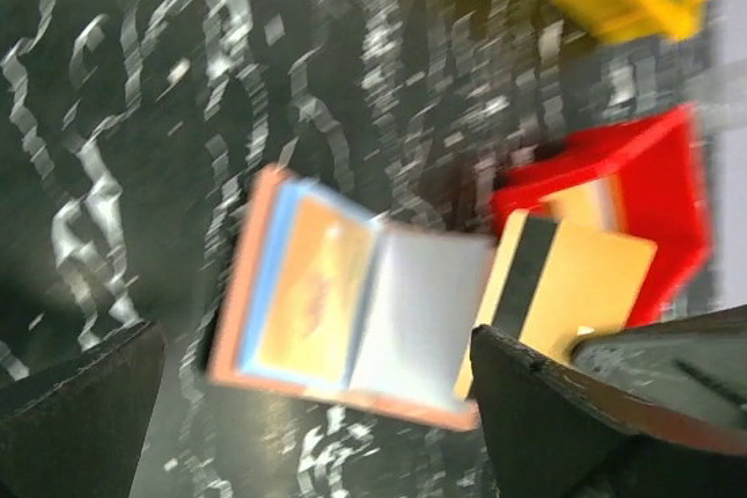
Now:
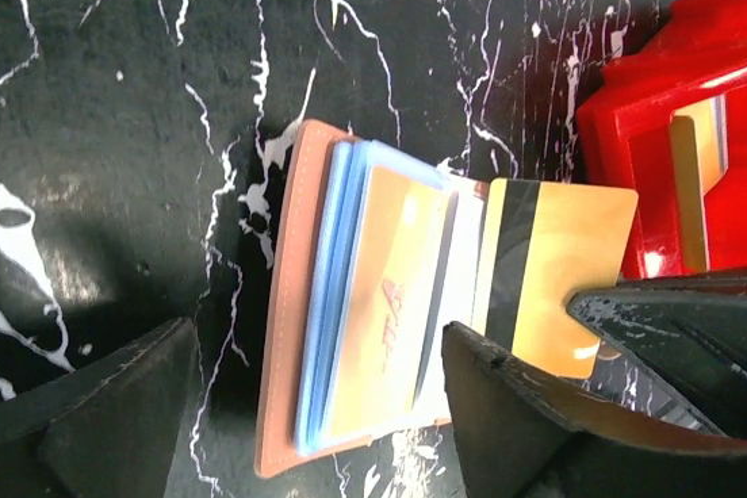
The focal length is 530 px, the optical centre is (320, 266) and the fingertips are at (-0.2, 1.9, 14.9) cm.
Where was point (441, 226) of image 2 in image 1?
[369, 250]
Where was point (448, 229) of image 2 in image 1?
[377, 254]
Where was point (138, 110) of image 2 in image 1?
[177, 154]
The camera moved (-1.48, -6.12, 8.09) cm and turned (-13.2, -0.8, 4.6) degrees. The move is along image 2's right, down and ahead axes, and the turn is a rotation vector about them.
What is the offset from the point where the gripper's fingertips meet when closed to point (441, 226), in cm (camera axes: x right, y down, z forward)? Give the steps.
In image 1: (369, 250)
Lens distortion: small
With the camera's turn undone = (369, 250) rotated by (13.2, 0.8, -4.6) degrees = (372, 120)
Disparity in y = 120 - 226 = -106 px
Pixels from centre = 120 - 266 = -146 px
Depth = (focal length * move down - pixels from centre * move ahead) / disparity = (530 * (-6.12) - (-146) * 8.09) / (-106) = (-3243.6 - (-1181.14)) / (-106) = -2062.46 / (-106) = 19.5 cm
Right of the camera = (x - centre x) * depth / focal length = (441 - 320) * 19.5 / 530 = 4.5 cm
Down from the camera = (y - centre y) * depth / focal length = (226 - 266) * 19.5 / 530 = -1.5 cm
From the fingertips = (right, down, depth) - fingertips = (4.5, -1.5, 19.5) - (-0.2, 1.9, 14.9) = (4.7, -3.4, 4.6) cm
Would the fingertips close on that exact spot? no
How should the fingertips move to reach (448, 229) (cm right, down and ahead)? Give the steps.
In image 1: (377, 254)
Lens distortion: small
With the camera's turn undone = (377, 254) rotated by (13.2, 0.8, -4.6) degrees = (380, 124)
Disparity in y = 124 - 229 = -105 px
Pixels from centre = 124 - 266 = -142 px
Depth = (focal length * move down - pixels from centre * move ahead) / disparity = (530 * (-6.12) - (-142) * 8.09) / (-105) = (-3243.6 - (-1148.78)) / (-105) = -2094.82 / (-105) = 20.0 cm
Right of the camera = (x - centre x) * depth / focal length = (448 - 320) * 20.0 / 530 = 4.8 cm
Down from the camera = (y - centre y) * depth / focal length = (229 - 266) * 20.0 / 530 = -1.4 cm
From the fingertips = (right, down, depth) - fingertips = (4.8, -1.4, 20.0) - (-0.2, 1.9, 14.9) = (5.0, -3.3, 5.1) cm
Would the fingertips close on that exact spot? no
